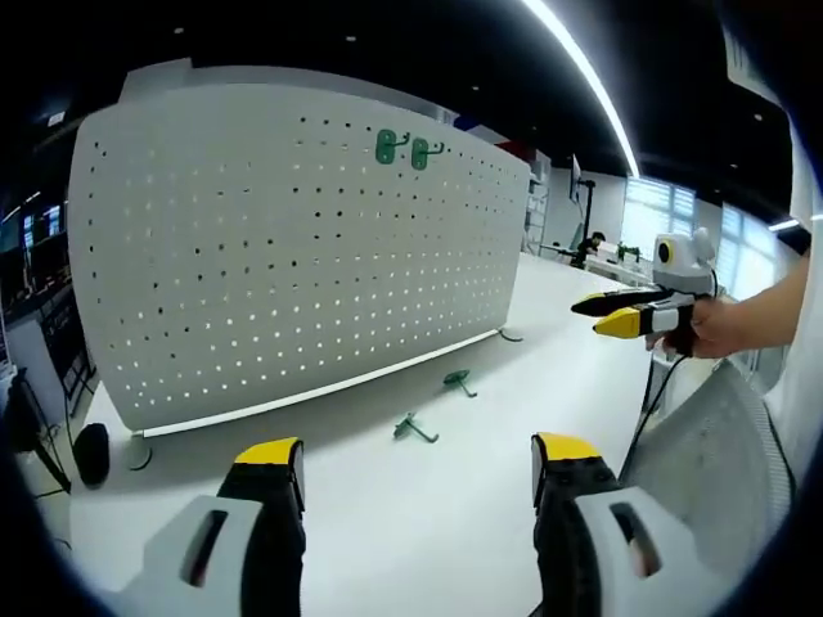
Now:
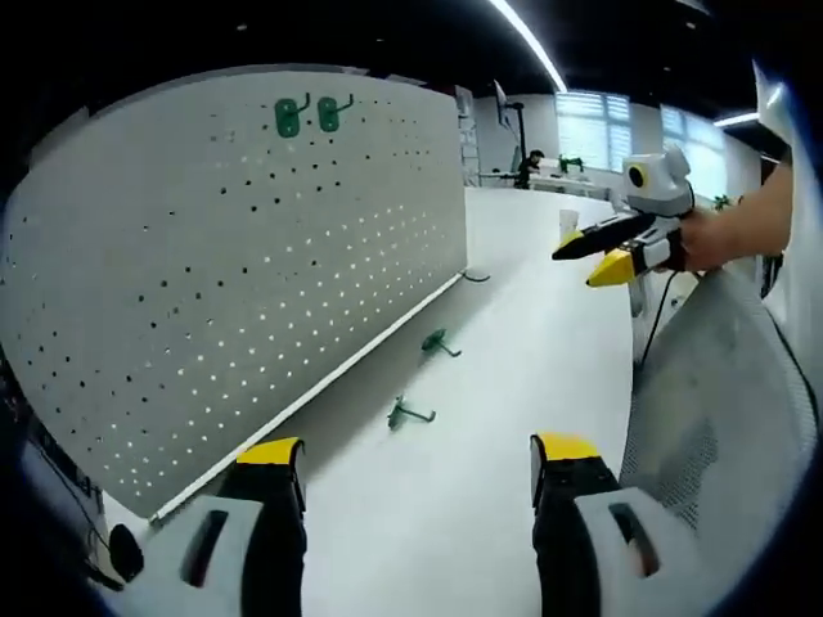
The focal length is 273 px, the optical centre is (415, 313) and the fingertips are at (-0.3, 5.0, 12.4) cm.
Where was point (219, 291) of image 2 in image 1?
[266, 272]
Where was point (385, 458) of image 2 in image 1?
[385, 462]
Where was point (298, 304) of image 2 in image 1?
[332, 310]
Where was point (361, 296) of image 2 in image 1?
[391, 322]
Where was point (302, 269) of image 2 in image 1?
[347, 280]
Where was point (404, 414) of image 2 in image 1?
[410, 429]
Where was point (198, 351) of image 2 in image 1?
[229, 315]
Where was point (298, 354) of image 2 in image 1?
[317, 353]
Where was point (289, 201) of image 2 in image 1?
[368, 217]
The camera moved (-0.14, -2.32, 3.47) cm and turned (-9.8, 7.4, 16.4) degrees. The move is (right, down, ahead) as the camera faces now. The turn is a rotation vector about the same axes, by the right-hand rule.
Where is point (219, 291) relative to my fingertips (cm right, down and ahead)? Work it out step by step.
In image 1: (266, 272)
Lens distortion: too large to triangulate
Depth ≈ 19.8 cm
Right of the camera ≈ -17.6 cm
Down from the camera ≈ -2.0 cm
From the fingertips = (right, down, depth) − fingertips = (-17.6, -2.0, 19.8) − (-0.3, 5.0, 12.4) = (-17.3, -7.0, 7.4) cm
Between the fingers? no
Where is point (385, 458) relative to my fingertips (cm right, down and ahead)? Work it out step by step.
In image 1: (385, 462)
Lens distortion: noticeable, but triangulation still works here
Without the rotation = (385, 462) rotated by (9.8, -7.4, -16.4) degrees = (387, 415)
Shift in y = 415 − 458 = -43 px
Pixels from centre = 415 − 313 = 102 px
Depth = (focal length × move down − pixels from centre × move ahead) ÷ shift = (273 × (-2.32) − 102 × 3.47) ÷ (-43) = (-633.36 − 353.94) ÷ (-43) = -987.3 ÷ (-43) = 23.0 cm
Right of the camera ≈ -2.8 cm
Down from the camera ≈ 13.6 cm
From the fingertips = (right, down, depth) − fingertips = (-2.8, 13.6, 23.0) − (-0.3, 5.0, 12.4) = (-2.5, 8.6, 10.6) cm
Between the fingers? no
